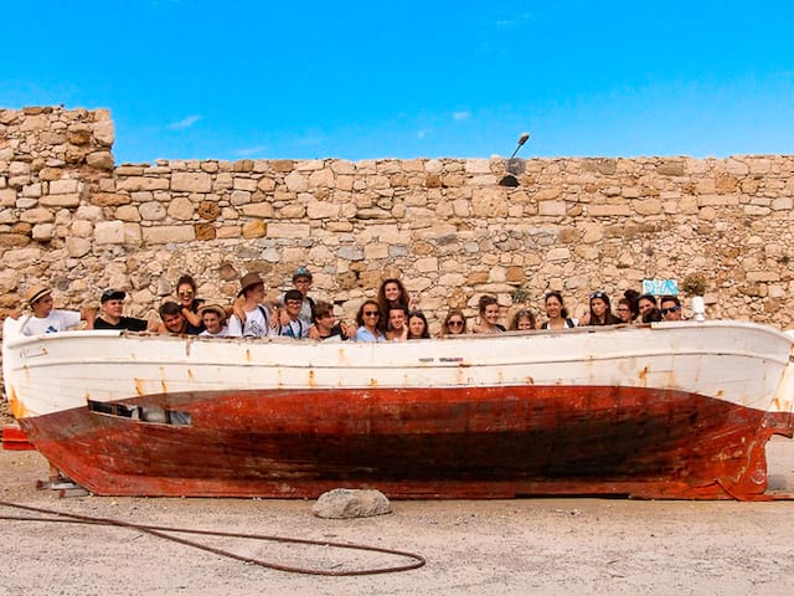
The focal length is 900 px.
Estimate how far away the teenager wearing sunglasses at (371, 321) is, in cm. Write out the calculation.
Edge pixels: (370, 299), (370, 342)
True span ≈ 31.5 cm
Span in pixels = 342 − 299 = 43 px
Distance from the camera = focal length × true span ÷ span in pixels = 900 × 31.5 ÷ 43 = 659.3 cm
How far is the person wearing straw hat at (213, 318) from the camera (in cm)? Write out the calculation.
Edge pixels: (213, 304), (213, 336)
True span ≈ 24.0 cm
Span in pixels = 336 − 304 = 32 px
Distance from the camera = focal length × true span ÷ span in pixels = 900 × 24.0 ÷ 32 = 675.0 cm
